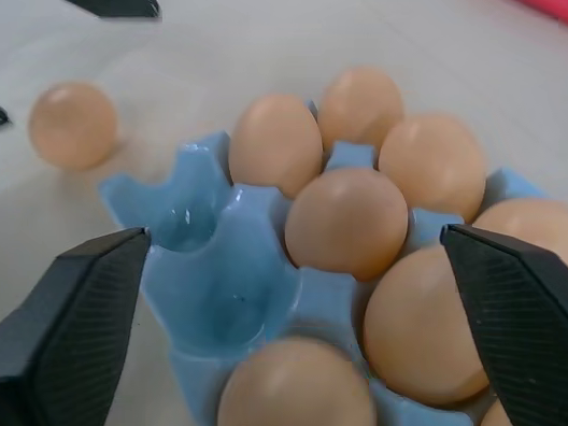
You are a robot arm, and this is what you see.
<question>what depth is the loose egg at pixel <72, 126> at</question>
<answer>~207 mm</answer>
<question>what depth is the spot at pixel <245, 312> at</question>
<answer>~158 mm</answer>
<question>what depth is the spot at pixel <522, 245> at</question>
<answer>~79 mm</answer>
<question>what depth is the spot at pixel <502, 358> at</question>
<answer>~78 mm</answer>
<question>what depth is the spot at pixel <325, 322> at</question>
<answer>~132 mm</answer>
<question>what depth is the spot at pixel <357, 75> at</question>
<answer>~204 mm</answer>
